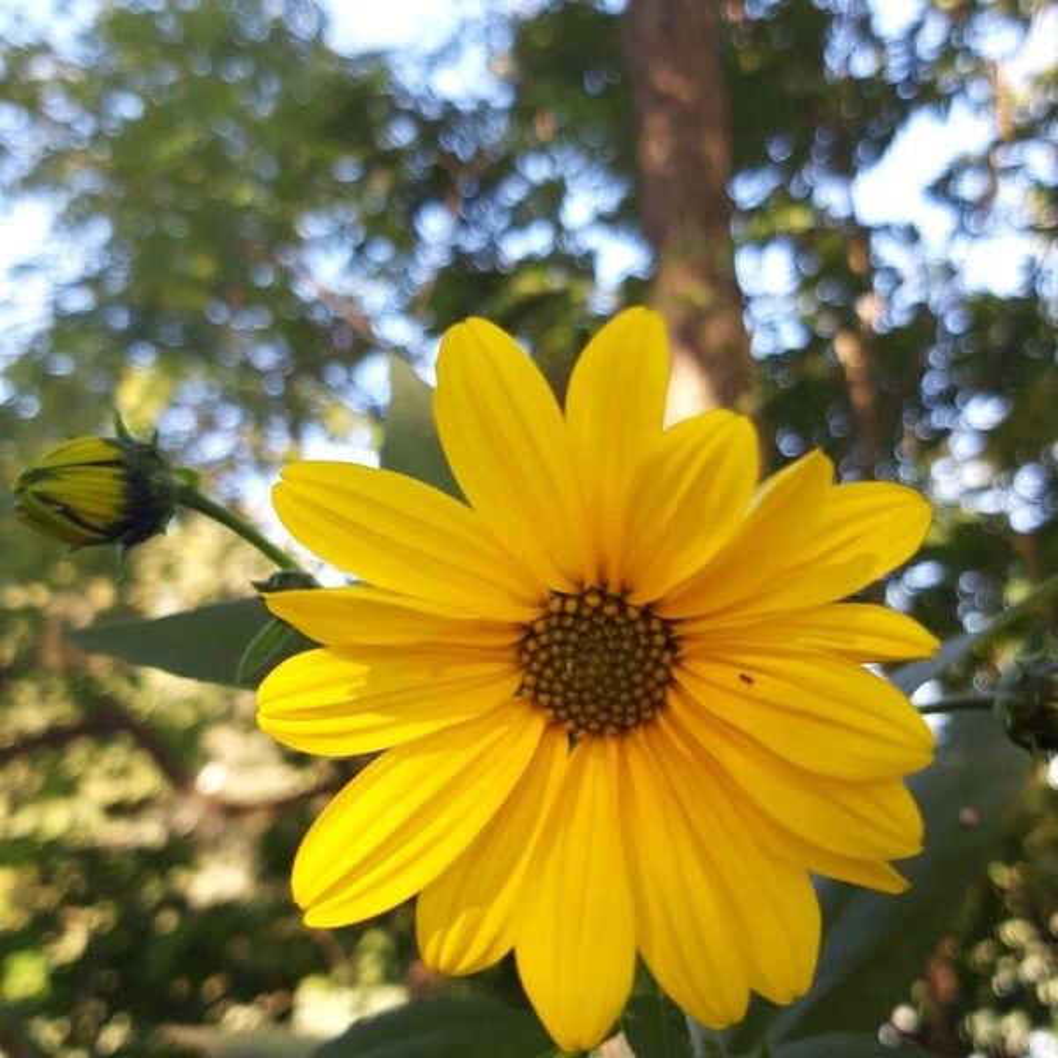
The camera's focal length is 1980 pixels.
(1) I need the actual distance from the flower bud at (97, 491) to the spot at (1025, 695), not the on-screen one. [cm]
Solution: 11.5 cm
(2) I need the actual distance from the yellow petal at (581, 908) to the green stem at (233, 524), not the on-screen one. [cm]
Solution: 6.4 cm
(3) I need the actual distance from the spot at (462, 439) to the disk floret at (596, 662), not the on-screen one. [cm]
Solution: 3.5 cm
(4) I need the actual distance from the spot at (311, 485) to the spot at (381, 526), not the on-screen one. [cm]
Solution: 0.9 cm
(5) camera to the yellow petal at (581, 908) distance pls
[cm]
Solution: 21.2 cm
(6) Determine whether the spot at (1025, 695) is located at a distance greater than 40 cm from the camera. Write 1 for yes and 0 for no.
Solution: 0
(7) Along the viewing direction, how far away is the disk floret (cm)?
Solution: 22.8 cm
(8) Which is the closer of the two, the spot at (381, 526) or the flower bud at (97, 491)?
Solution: the spot at (381, 526)
